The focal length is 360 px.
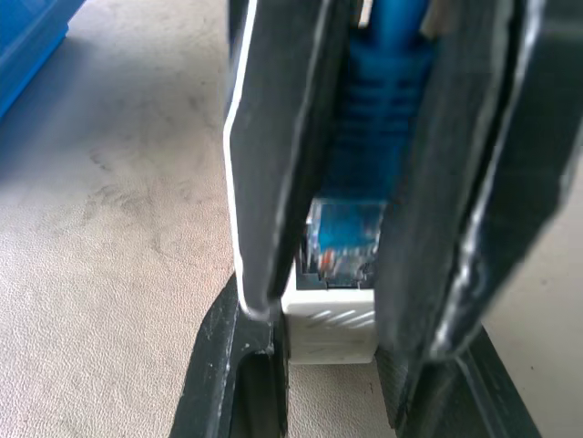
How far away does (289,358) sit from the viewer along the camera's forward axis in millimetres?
82

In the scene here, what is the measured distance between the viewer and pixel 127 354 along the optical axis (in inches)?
3.43

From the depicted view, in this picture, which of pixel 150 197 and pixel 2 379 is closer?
pixel 2 379

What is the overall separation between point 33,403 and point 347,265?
3.06 inches

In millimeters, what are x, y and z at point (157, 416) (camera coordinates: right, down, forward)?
(-30, 44, 79)

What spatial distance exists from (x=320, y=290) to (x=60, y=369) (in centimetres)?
6.7

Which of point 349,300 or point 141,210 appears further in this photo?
point 141,210

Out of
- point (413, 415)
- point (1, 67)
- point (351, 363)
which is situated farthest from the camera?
point (1, 67)

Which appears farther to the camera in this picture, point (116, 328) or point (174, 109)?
point (174, 109)

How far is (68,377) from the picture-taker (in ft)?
0.276

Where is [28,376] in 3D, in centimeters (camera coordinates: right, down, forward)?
(-6.2, 3.7, 8.4)

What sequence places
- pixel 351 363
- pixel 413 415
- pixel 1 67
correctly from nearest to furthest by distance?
pixel 413 415 < pixel 351 363 < pixel 1 67

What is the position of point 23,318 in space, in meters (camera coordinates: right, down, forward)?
(-0.069, 0.025, 0.091)

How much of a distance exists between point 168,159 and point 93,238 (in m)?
0.036

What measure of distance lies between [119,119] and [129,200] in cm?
3.9

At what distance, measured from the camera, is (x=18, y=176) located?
117 mm

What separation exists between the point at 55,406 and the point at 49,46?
0.138 meters

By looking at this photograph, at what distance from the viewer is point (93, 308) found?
94mm

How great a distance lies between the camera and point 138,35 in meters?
0.165

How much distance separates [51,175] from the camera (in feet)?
0.388

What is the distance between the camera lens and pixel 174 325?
91 mm

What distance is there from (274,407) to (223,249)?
0.166 feet

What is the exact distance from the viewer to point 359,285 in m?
0.067
